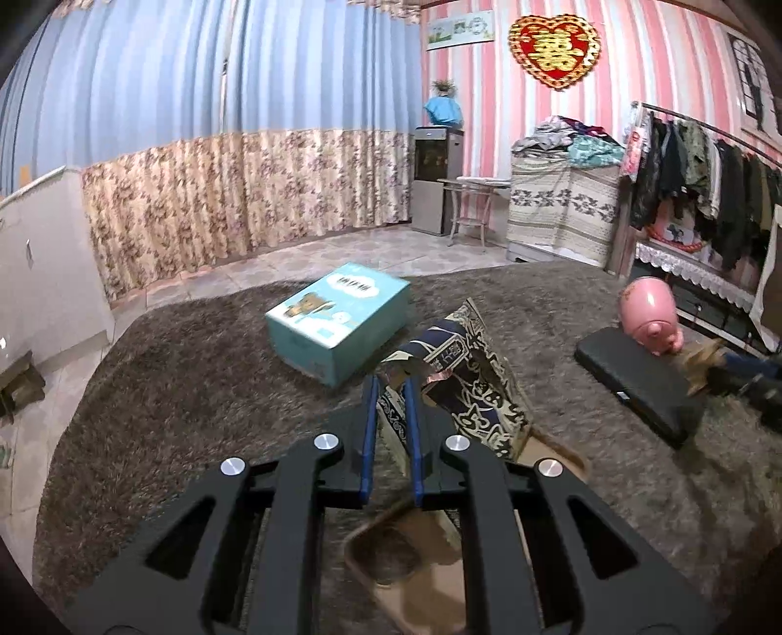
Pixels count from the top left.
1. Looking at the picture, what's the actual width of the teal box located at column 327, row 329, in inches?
roughly 3.1 inches
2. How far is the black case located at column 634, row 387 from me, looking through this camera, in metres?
roughly 0.189 metres
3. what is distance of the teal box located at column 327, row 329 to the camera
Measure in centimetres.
roughly 21.2 centimetres
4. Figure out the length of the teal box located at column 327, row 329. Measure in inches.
roughly 4.6 inches
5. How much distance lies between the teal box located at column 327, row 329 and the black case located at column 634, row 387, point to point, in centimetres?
roughly 25.9 centimetres
